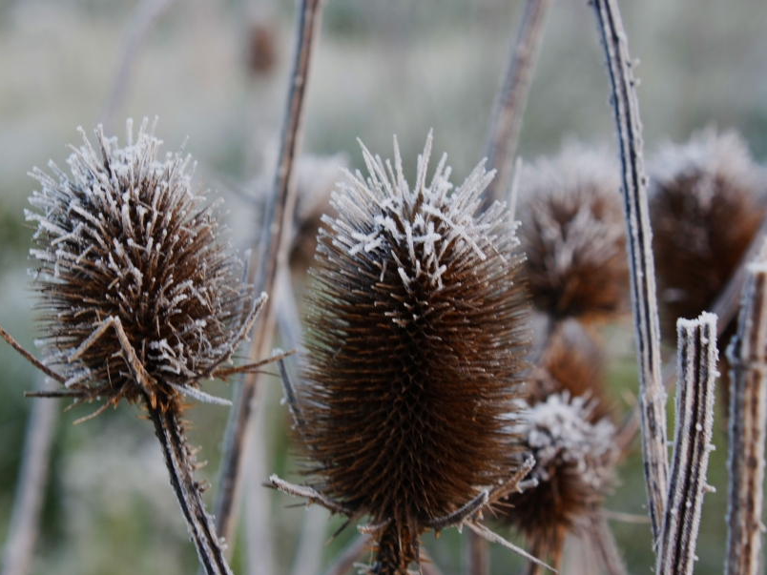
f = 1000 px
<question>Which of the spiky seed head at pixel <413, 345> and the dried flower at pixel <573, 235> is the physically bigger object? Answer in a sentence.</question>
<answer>Of the spiky seed head at pixel <413, 345> and the dried flower at pixel <573, 235>, the one you would call bigger is the spiky seed head.</answer>
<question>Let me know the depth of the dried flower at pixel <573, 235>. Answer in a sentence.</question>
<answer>Seen from the camera, the dried flower at pixel <573, 235> lies at a depth of 26.1 cm.</answer>
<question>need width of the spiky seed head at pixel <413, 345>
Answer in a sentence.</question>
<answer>The physical width of the spiky seed head at pixel <413, 345> comes out to 3.8 cm.</answer>
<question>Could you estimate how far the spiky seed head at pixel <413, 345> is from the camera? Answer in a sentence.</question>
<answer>In this image, the depth of the spiky seed head at pixel <413, 345> is roughly 17.5 cm.</answer>
